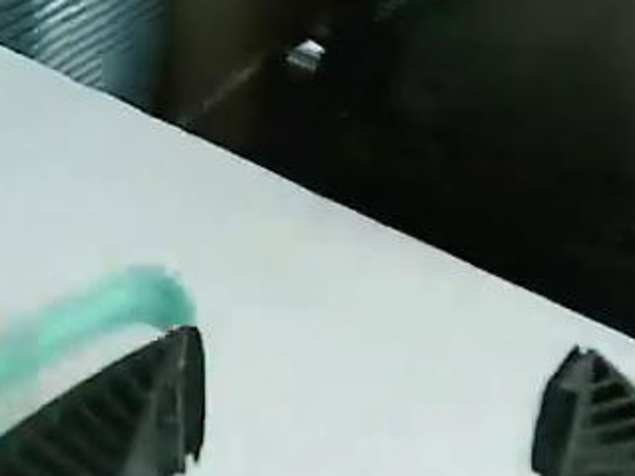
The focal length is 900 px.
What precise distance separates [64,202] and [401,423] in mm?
212

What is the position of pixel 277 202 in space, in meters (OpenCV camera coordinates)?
(-0.023, -0.020, 0.509)

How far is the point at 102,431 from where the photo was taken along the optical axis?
4.28 inches

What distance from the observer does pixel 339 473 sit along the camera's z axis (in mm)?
402

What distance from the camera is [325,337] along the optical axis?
0.451m

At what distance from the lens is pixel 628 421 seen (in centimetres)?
11.2

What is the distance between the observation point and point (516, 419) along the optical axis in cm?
44.0

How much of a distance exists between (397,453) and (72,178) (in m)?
0.230

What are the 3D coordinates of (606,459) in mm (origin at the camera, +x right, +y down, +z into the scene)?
(32, 25, 105)

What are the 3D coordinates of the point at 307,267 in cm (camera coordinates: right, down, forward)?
(-0.5, 1.6, 48.0)

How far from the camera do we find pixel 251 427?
40.8cm

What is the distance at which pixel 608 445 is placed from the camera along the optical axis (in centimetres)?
10.7

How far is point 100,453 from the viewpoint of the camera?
10.5 centimetres

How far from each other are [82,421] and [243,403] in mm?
311

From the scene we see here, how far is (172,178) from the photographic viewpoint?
508mm

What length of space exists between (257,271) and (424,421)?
0.375ft

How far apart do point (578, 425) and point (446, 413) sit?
1.086 feet

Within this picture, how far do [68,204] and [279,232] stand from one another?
116 mm
